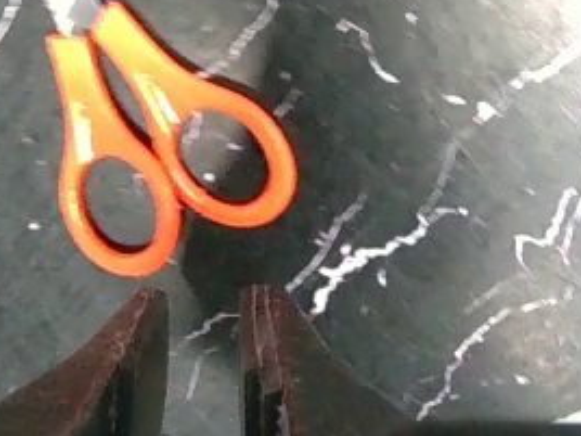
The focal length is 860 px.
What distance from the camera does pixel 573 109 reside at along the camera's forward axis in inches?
5.69

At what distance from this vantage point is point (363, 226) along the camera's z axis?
157 millimetres

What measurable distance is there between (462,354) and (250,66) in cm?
6.7

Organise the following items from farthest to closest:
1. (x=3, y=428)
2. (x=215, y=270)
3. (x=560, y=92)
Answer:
(x=215, y=270)
(x=560, y=92)
(x=3, y=428)

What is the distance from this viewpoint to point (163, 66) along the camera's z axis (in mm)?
151

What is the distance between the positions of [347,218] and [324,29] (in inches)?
1.35

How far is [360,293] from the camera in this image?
6.37 inches

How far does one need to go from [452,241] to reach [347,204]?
0.78 inches

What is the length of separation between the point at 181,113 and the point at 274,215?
0.99 inches

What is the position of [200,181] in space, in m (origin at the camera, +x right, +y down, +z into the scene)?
(-0.017, -0.007, 0.158)

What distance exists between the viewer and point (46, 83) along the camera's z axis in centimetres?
15.6

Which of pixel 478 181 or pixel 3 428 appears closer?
pixel 3 428

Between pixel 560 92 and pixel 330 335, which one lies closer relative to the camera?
pixel 560 92

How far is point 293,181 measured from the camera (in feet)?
0.503

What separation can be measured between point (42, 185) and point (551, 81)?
0.312 feet

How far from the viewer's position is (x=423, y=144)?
0.150 metres

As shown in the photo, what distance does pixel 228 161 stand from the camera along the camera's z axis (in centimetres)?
15.6

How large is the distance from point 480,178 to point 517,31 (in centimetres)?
2.6

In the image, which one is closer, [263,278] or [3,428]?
[3,428]

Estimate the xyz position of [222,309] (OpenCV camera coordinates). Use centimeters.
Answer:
(-1.4, 1.8, 16.7)

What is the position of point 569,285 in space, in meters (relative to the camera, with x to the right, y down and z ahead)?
(0.050, 0.012, 0.155)

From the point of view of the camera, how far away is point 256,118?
0.150 meters

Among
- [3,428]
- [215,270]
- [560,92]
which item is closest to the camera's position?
[3,428]
